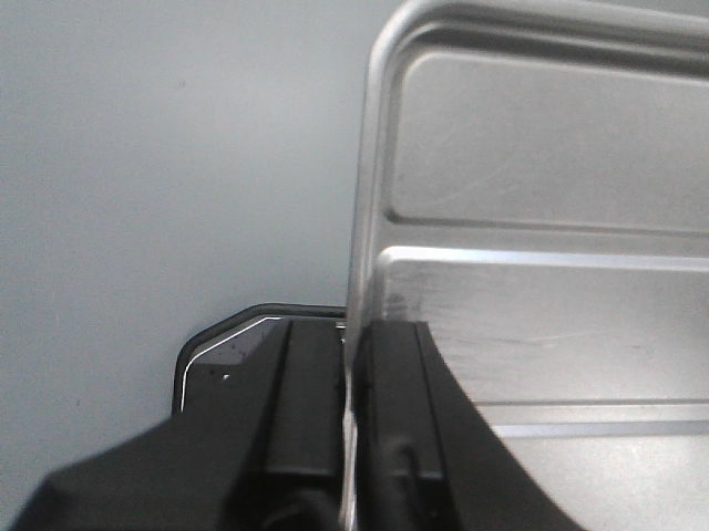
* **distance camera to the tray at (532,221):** 149 millimeters
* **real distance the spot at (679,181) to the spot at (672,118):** 18 millimeters
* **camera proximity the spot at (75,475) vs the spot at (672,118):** The spot at (75,475)
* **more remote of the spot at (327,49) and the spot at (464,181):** The spot at (327,49)
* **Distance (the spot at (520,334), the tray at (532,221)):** 33 millimeters
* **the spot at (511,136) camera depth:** 141 millimeters
